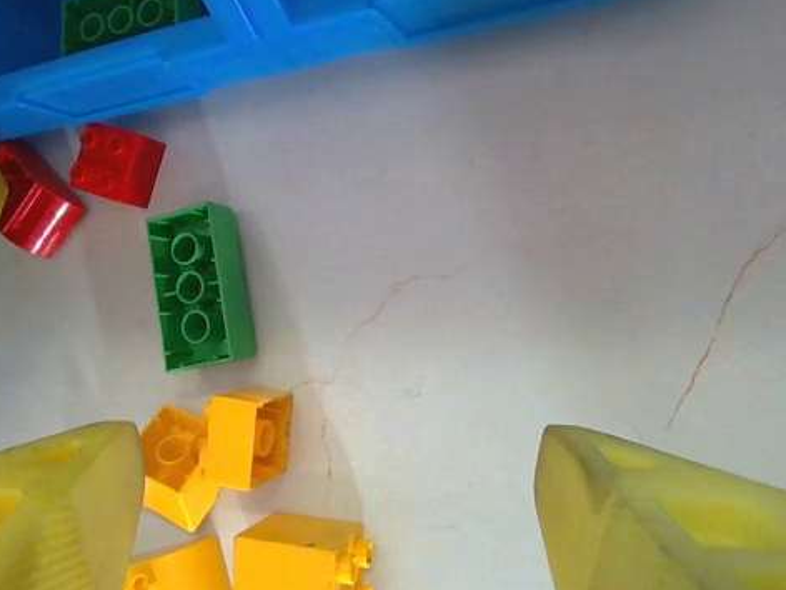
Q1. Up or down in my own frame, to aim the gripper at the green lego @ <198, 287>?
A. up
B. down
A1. B

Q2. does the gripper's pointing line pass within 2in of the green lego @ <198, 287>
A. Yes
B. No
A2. B

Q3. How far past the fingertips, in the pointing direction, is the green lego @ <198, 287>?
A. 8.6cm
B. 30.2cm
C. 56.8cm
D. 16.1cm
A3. D

